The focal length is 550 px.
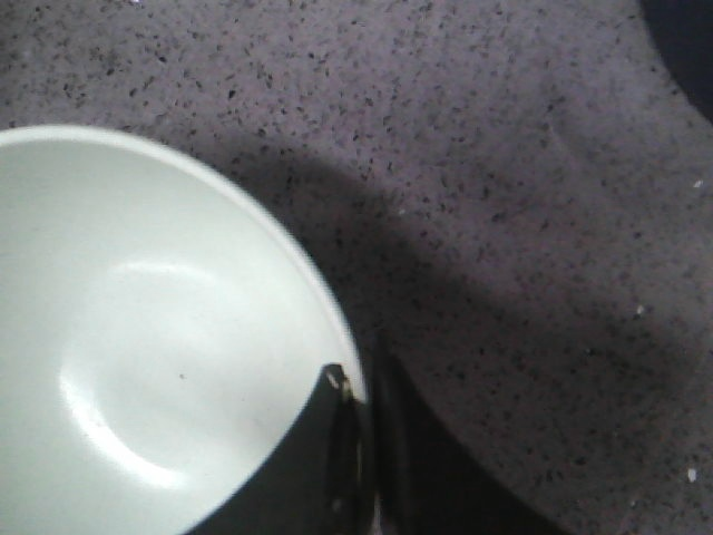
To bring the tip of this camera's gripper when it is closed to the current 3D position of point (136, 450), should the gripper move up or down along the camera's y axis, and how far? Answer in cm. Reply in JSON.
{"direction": "down", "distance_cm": 2.6}

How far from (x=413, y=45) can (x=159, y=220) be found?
100mm

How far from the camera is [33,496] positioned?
15.3 centimetres

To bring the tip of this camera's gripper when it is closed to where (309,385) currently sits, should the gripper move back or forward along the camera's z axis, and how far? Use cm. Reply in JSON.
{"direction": "forward", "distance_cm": 2.9}

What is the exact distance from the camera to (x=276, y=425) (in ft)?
0.508

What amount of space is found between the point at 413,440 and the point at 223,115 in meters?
0.136

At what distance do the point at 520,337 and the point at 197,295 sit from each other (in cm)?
10.1

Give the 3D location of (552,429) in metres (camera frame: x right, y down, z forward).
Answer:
(0.063, 0.055, 0.175)

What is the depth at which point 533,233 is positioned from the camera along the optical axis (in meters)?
0.177

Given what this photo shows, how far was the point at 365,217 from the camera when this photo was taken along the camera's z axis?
179mm

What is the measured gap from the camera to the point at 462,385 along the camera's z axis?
17.6 cm

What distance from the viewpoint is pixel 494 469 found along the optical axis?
0.175m

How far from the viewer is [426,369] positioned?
17.7 centimetres

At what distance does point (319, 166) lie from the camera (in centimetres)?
18.1

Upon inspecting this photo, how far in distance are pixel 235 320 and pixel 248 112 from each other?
71mm

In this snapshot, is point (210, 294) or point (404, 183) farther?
point (404, 183)

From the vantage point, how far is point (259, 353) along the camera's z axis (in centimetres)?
15.5

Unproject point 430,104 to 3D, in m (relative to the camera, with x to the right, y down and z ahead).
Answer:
(0.025, -0.049, 0.180)

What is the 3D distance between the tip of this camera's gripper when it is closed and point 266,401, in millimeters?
49

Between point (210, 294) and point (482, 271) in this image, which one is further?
point (482, 271)

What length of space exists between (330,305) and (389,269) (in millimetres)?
66

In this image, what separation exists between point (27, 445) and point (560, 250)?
0.555ft

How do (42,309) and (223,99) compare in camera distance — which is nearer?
(42,309)

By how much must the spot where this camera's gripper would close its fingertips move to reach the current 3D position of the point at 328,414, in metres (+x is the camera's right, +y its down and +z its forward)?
(-0.007, -0.006, -0.026)

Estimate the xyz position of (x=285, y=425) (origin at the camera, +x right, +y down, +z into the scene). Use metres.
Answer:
(-0.019, 0.047, 0.153)
